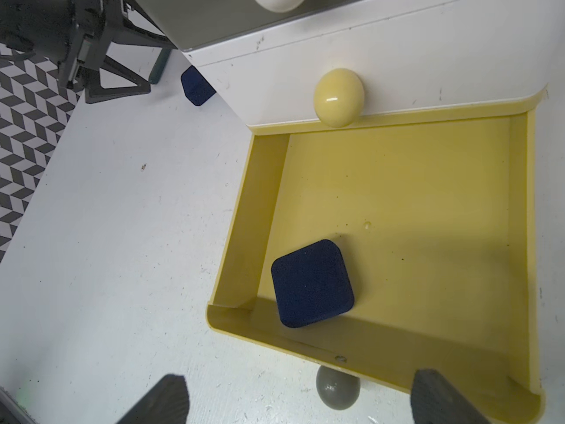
check: width of the yellow knob < 2 inches? Yes or no? Answer: yes
Depth reading at the yellow knob? Answer: about 6.1 inches
